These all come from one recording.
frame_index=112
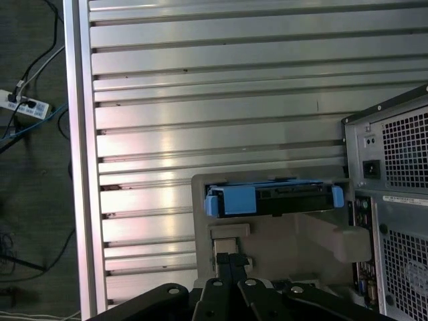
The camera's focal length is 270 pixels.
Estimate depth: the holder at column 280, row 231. 37.0 cm
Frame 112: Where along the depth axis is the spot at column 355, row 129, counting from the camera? 37.3 cm
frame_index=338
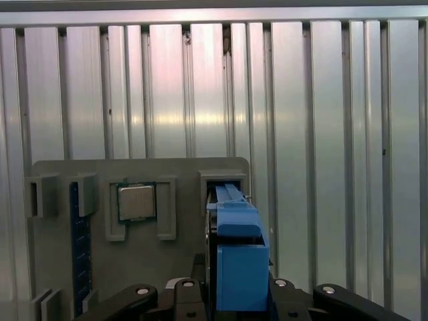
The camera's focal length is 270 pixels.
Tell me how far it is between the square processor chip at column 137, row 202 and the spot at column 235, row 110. 13.0 cm
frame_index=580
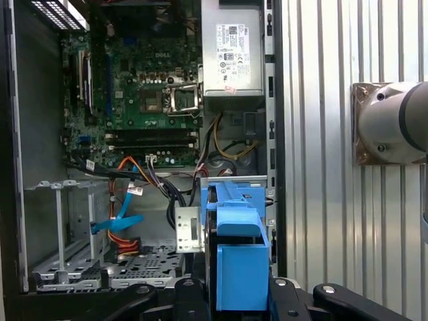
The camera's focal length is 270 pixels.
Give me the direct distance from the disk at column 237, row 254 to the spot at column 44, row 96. 43.6 cm
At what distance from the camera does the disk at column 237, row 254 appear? 10.6 cm
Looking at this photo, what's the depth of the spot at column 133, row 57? 47.8 cm
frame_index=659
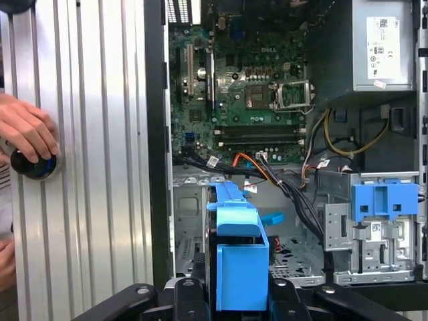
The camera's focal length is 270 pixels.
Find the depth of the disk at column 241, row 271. 10.5 cm
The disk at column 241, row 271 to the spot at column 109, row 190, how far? 43.2 cm
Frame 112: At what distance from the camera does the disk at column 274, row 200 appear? 22.4 cm
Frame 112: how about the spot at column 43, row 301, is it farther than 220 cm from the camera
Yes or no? no
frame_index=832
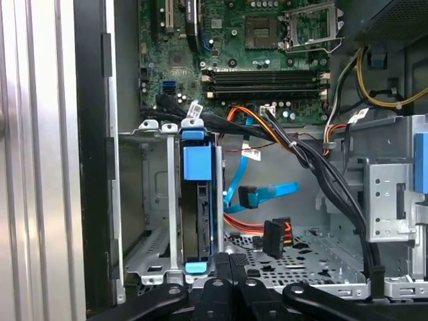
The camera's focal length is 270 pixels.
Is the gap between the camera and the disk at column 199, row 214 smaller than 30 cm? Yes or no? yes
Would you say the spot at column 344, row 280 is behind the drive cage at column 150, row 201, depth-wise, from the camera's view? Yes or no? no
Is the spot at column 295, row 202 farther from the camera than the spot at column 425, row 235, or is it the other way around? the spot at column 295, row 202
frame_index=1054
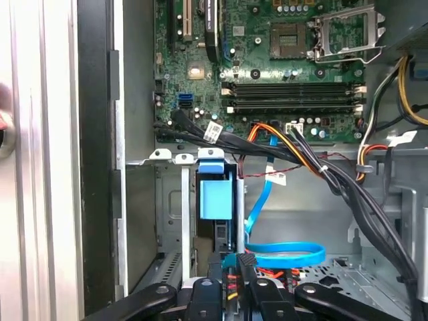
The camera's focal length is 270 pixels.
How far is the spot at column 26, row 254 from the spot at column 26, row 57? 26.5 cm
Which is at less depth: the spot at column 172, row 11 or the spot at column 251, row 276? the spot at column 251, row 276
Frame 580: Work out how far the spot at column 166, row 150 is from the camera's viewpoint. 48.0 cm
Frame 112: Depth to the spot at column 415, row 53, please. 39.6 cm
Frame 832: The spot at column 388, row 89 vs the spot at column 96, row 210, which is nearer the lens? the spot at column 96, row 210
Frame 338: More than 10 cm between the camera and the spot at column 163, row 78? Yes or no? yes
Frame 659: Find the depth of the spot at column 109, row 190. 48.8 cm
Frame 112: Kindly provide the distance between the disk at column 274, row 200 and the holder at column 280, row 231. 16.5 cm
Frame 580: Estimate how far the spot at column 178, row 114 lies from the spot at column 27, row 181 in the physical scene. 25.5 cm
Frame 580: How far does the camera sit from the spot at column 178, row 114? 48.2 cm
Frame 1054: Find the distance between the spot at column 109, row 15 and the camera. 16.4 cm
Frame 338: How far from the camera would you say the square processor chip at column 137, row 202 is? 24.5 cm
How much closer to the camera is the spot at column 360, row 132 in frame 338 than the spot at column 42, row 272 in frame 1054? 8.7 cm
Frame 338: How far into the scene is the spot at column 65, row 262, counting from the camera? 25.1 cm
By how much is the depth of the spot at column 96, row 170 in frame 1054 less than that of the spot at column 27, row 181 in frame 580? 18.1 cm
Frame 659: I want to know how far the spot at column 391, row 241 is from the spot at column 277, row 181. 16.8 cm
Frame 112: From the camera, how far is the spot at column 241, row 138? 38.4 cm
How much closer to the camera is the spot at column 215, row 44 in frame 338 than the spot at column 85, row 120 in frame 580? 21.6 cm
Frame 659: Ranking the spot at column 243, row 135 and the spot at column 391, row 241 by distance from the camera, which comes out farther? the spot at column 243, row 135
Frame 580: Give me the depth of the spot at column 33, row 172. 36.6 cm
